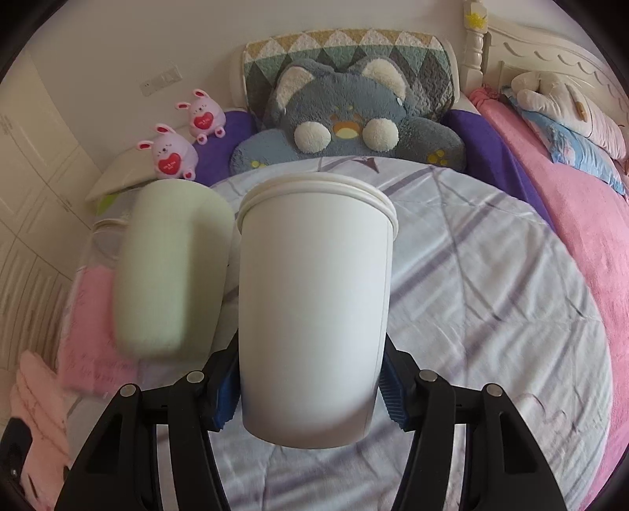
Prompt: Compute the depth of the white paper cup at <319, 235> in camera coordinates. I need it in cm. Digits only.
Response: 7.8

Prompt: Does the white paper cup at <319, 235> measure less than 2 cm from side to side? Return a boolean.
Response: false

